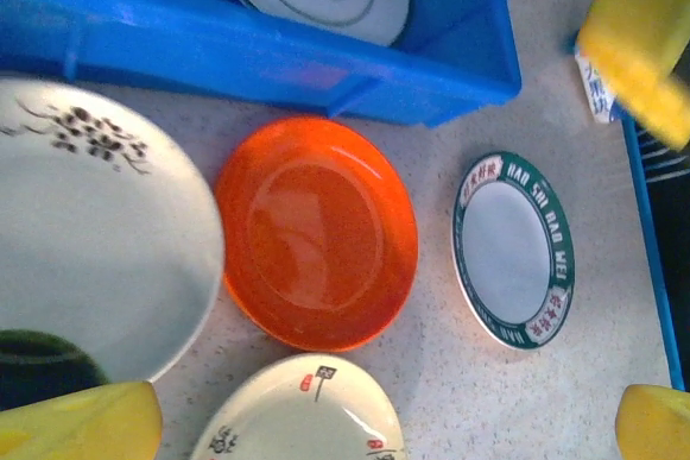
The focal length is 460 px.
To reach the lettered green-rimmed plate located at (513, 250), the orange-red plate located at (316, 234) would have to move horizontally in the image, toward the right.
If the cream plate located at (297, 455) were picked up and set down at the lettered green-rimmed plate located at (513, 250), it would have traveled across the image to the right.
Distance to the camera of the cream plate located at (297, 455), compared with the lettered green-rimmed plate located at (513, 250): closer.
Sliding the cream plate located at (297, 455) over to the lettered green-rimmed plate located at (513, 250) would move it in the image in this vertical direction: up.
Along the image's vertical axis, the cream plate located at (297, 455) is displaced from the orange-red plate located at (316, 234) in this direction: down.
